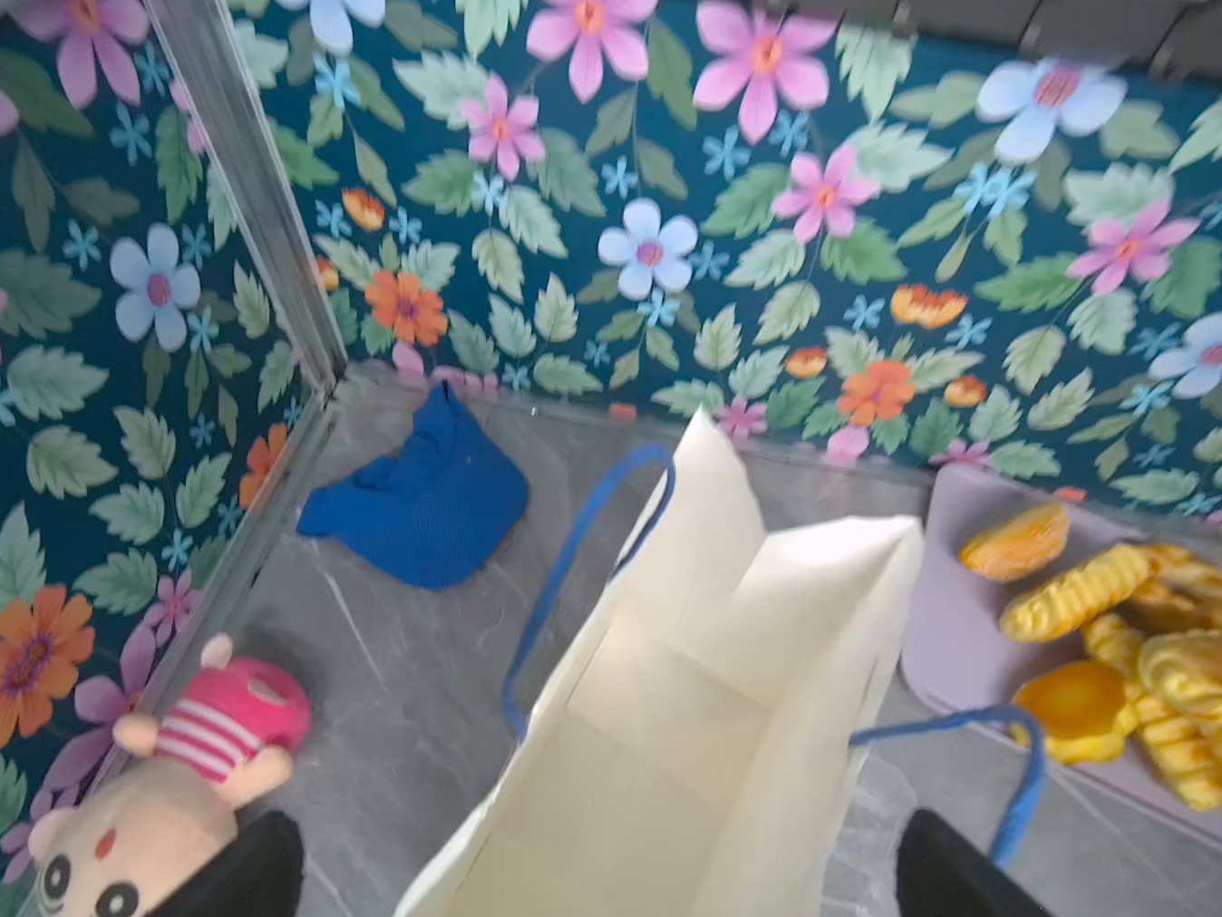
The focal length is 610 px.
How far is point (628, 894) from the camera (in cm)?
43.7
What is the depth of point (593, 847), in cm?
45.1
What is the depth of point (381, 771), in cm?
46.9
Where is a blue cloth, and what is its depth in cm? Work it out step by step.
Location: (430, 506)
Edge pixels: (364, 558), (494, 445)
Size in the image = sqrt((494 - 364)**2 + (558 - 445)**2) = 172 px
True size ~ 15.6 cm
Distance from the camera = focal length * true size / size in the image = 610 * 15.6 / 172 = 55.3 cm
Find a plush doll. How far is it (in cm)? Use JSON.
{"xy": [115, 850], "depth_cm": 35.3}
